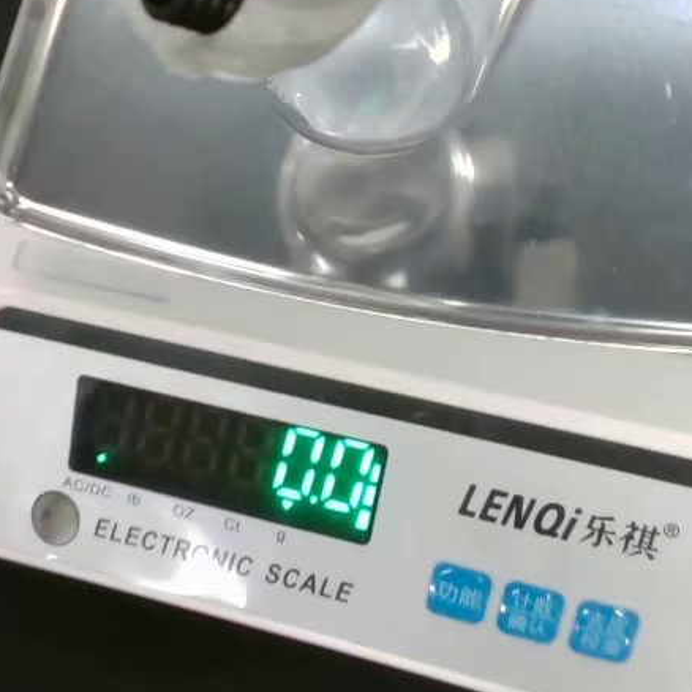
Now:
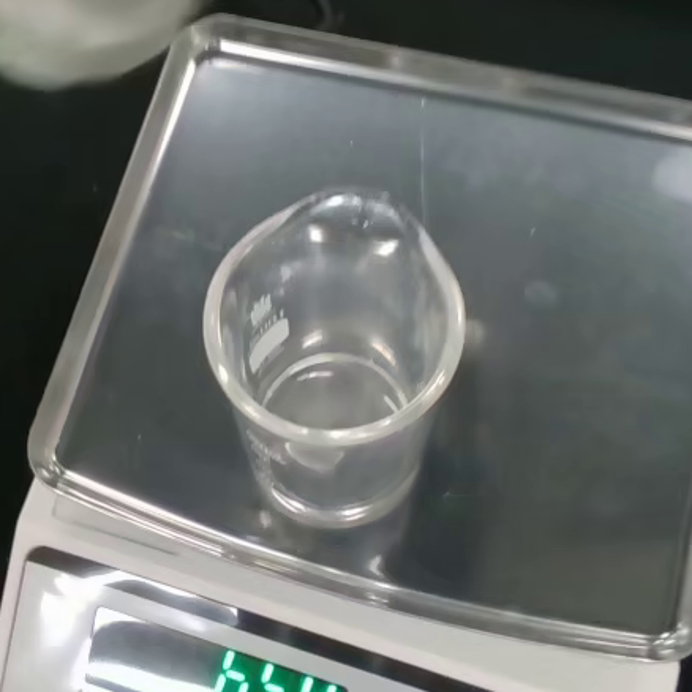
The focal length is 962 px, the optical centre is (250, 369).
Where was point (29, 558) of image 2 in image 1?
out of view
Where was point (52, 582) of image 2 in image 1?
[23, 350]
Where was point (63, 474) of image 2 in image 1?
[20, 202]
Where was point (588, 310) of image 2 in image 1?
out of view
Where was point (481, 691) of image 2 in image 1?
[555, 433]
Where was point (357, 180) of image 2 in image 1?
out of view
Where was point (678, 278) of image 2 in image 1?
out of view
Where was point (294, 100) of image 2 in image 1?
out of view
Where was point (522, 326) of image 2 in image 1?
out of view
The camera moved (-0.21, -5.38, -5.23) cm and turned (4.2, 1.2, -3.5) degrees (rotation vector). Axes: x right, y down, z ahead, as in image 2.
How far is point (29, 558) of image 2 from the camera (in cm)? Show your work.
In image 1: out of view, so can't triangulate
Depth ≈ 28.5 cm
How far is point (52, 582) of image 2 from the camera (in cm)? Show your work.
In image 1: (23, 350)
Lens distortion: small
Without the rotation = (23, 350) rotated by (-4.2, -1.2, 3.5) degrees = (1, 406)
Parallax in y = 406 − 582 = -176 px
Pixels from centre = 406 − 369 = 37 px
Depth = (focal length × move down − pixels from centre × move ahead) / parallax = (962 × (-5.38) − 37 × (-5.23)) / (-176) = (-5175.56 − (-193.51)) / (-176) = -4982.05 / (-176) = 28.3 cm
